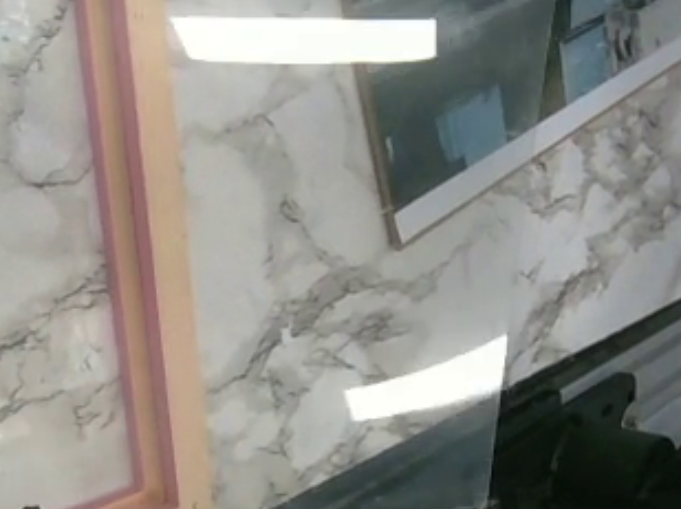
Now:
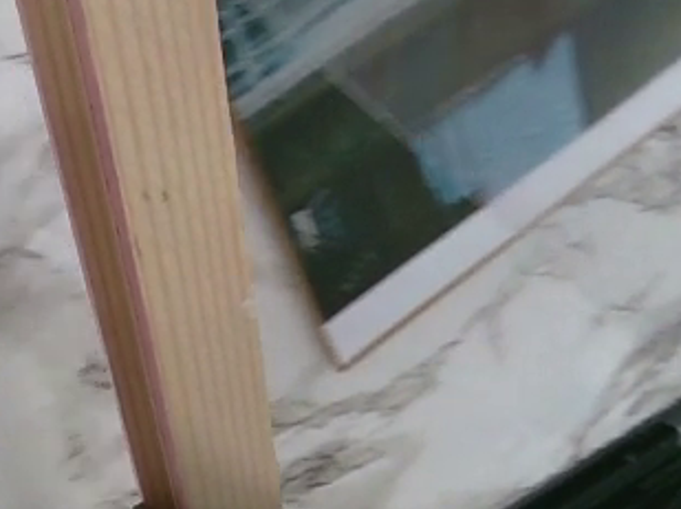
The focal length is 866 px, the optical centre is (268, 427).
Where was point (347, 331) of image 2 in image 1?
[402, 224]
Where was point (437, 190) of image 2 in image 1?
[445, 151]
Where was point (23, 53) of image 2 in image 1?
[285, 9]
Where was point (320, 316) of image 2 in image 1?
[392, 208]
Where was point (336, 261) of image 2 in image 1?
[401, 174]
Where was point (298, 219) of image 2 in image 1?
[387, 141]
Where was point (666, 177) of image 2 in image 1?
[542, 194]
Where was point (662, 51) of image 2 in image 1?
[538, 111]
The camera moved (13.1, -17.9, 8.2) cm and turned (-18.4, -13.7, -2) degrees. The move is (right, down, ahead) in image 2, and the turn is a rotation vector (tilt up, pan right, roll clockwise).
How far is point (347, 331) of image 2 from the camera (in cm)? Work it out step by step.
Match in image 1: (402, 224)
Lens distortion: small
Corrected for the turn = (402, 224) rotated by (18.4, 13.7, 2) degrees = (682, -128)
Shift in y = -128 - 331 = -459 px
Pixels from centre = -128 - 427 = -555 px
Depth = (focal length * move down - pixels from centre * move ahead) / shift = (866 * (-17.9) - (-555) * 8.2) / (-459) = (-15501.4 - (-4551)) / (-459) = -10950.4 / (-459) = 23.9 cm
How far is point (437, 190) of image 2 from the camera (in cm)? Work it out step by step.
Match in image 1: (445, 151)
Lens distortion: small
Corrected for the turn = (445, 151) rotated by (18.4, 13.7, 2) degrees = (756, -240)
Shift in y = -240 - 190 = -430 px
Pixels from centre = -240 - 427 = -667 px
Depth = (focal length * move down - pixels from centre * move ahead) / shift = (866 * (-17.9) - (-667) * 8.2) / (-430) = (-15501.4 - (-5469.4)) / (-430) = -10032 / (-430) = 23.3 cm
